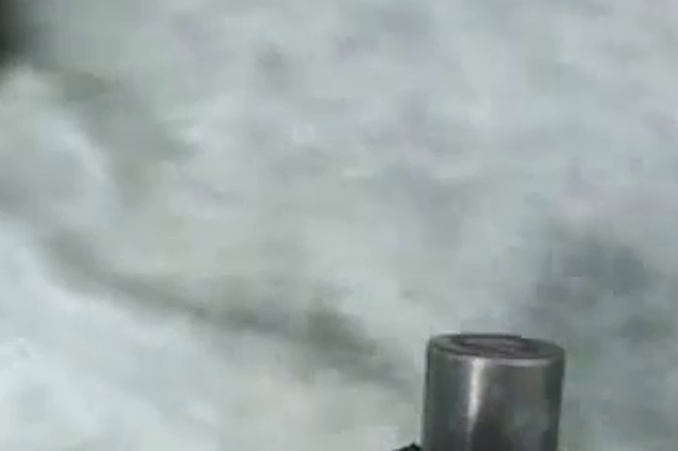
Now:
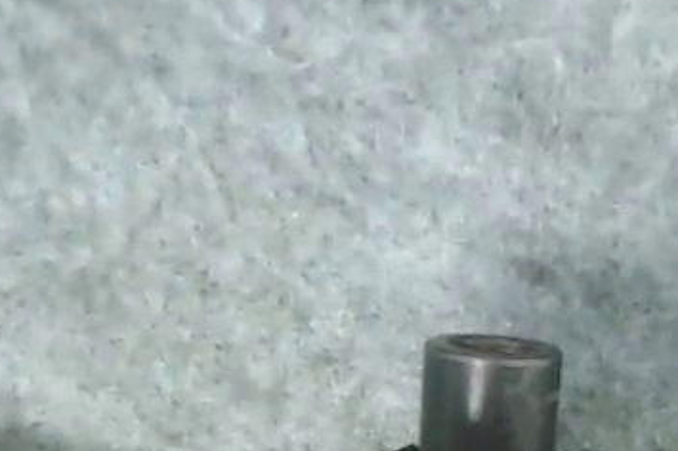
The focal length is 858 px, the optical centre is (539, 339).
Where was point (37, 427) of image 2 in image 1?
[345, 320]
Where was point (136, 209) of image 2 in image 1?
[499, 134]
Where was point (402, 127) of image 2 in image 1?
out of view
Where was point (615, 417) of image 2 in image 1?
out of view
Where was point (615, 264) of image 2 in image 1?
out of view
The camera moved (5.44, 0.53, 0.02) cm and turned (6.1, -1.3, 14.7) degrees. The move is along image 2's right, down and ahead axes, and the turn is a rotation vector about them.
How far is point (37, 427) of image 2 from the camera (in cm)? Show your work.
In image 1: (345, 320)
Lens distortion: small
Corrected for the turn = (345, 320) rotated by (-6.1, 1.3, -14.7) degrees = (377, 458)
Parallax in x = 377 - 37 = 340 px
Pixels from centre = 377 - 539 = -162 px
Depth = (focal length × move right - pixels from centre × move ahead) / parallax = (858 × 5.44 - (-162) × 0.02) / 340 = (4667.52 - (-3.24)) / 340 = 4670.76 / 340 = 13.7 cm
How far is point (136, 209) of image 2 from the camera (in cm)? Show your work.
In image 1: (499, 134)
Lens distortion: small
Corrected for the turn = (499, 134) rotated by (-6.1, 1.3, -14.7) degrees = (481, 242)
Parallax in x = 481 - 136 = 345 px
Pixels from centre = 481 - 539 = -58 px
Depth = (focal length × move right - pixels from centre × move ahead) / parallax = (858 × 5.44 - (-58) × 0.02) / 345 = (4667.52 - (-1.16)) / 345 = 4668.68 / 345 = 13.5 cm
